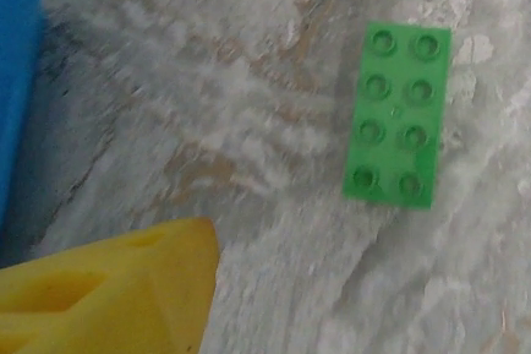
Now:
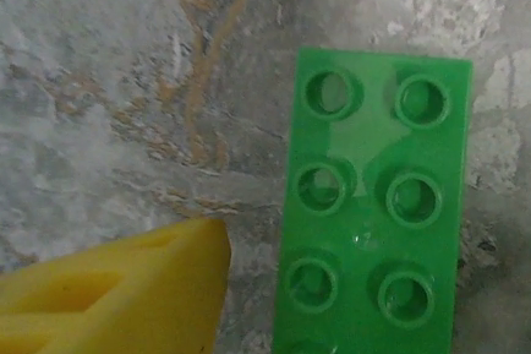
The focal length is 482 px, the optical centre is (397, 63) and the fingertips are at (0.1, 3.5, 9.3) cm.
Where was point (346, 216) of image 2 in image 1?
[388, 101]
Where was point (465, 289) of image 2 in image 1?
[444, 158]
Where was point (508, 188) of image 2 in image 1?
[468, 105]
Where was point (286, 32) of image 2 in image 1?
[353, 21]
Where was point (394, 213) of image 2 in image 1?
[411, 100]
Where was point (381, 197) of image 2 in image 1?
[405, 93]
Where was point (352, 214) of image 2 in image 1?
[391, 101]
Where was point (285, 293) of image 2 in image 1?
[356, 137]
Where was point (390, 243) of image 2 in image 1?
[408, 115]
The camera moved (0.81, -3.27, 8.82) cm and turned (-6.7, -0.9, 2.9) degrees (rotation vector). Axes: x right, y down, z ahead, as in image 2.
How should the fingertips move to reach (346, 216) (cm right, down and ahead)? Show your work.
Same point in image 1: (388, 101)
Lens distortion: small
Corrected for the turn = (388, 101) rotated by (6.7, 0.9, -2.9) degrees = (396, 45)
Disparity in y = 45 − 216 = -171 px
Pixels from centre = 45 − 63 = -18 px
Depth = (focal length × move down − pixels from centre × move ahead) ÷ disparity = (482 × (-3.27) − (-18) × 8.82) ÷ (-171) = (-1576.14 − (-158.76)) ÷ (-171) = -1417.38 ÷ (-171) = 8.3 cm
Right of the camera = (x − centre x) × depth ÷ focal length = (346 − 397) × 8.3 ÷ 482 = -0.9 cm
Down from the camera = (y − centre y) × depth ÷ focal length = (216 − 63) × 8.3 ÷ 482 = 2.6 cm
From the fingertips = (right, down, depth) − fingertips = (-0.9, 2.6, 8.3) − (0.1, 3.5, 9.3) = (-1.0, -0.9, -1.0) cm
If I closed now, would that point be between the fingertips? maybe
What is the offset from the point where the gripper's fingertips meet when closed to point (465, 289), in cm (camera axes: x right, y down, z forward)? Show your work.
Same point in image 1: (444, 158)
Lens distortion: small
Corrected for the turn = (444, 158) rotated by (6.7, 0.9, -2.9) degrees = (454, 98)
Disparity in y = 98 − 289 = -191 px
Pixels from centre = 98 − 63 = 35 px
Depth = (focal length × move down − pixels from centre × move ahead) ÷ disparity = (482 × (-3.27) − 35 × 8.82) ÷ (-191) = (-1576.14 − 308.7) ÷ (-191) = -1884.84 ÷ (-191) = 9.9 cm
Right of the camera = (x − centre x) × depth ÷ focal length = (465 − 397) × 9.9 ÷ 482 = 1.4 cm
Down from the camera = (y − centre y) × depth ÷ focal length = (289 − 63) × 9.9 ÷ 482 = 4.6 cm
From the fingertips = (right, down, depth) − fingertips = (1.4, 4.6, 9.9) − (0.1, 3.5, 9.3) = (1.3, 1.1, 0.6) cm
If I closed now, would that point be between the fingertips? maybe
